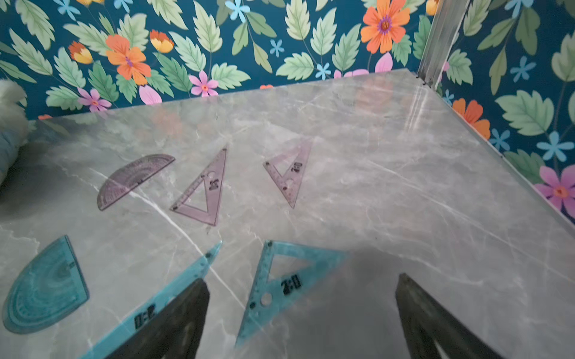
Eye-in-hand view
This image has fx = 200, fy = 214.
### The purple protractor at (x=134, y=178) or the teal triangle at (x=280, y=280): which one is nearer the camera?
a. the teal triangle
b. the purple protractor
a. the teal triangle

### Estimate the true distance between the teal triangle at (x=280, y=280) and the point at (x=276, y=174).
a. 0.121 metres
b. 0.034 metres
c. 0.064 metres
a. 0.121 metres

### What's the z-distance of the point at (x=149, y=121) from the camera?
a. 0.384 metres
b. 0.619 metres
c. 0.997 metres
a. 0.384 metres

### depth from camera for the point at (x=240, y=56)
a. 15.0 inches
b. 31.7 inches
a. 15.0 inches

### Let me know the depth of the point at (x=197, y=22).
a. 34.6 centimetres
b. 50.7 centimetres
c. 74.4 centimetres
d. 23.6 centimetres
a. 34.6 centimetres

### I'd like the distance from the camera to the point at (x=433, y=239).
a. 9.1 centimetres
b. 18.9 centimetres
b. 18.9 centimetres

